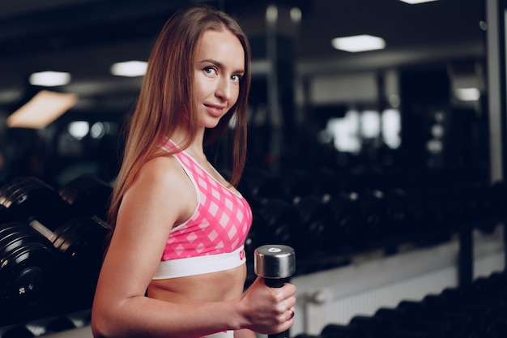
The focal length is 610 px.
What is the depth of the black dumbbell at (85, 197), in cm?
134.8
